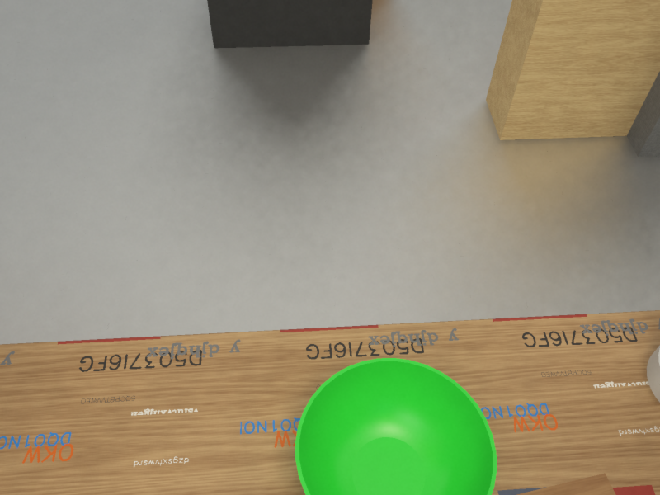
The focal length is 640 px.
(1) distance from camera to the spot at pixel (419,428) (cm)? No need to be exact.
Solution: It's roughly 56cm from the lens.
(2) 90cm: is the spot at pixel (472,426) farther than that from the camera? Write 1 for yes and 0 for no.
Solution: 0
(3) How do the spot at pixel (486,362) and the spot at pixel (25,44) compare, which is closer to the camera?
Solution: The spot at pixel (486,362) is nearer the lens.
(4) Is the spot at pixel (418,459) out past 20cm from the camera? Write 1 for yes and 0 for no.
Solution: 1
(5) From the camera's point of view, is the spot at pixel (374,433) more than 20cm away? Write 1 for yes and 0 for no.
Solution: 1
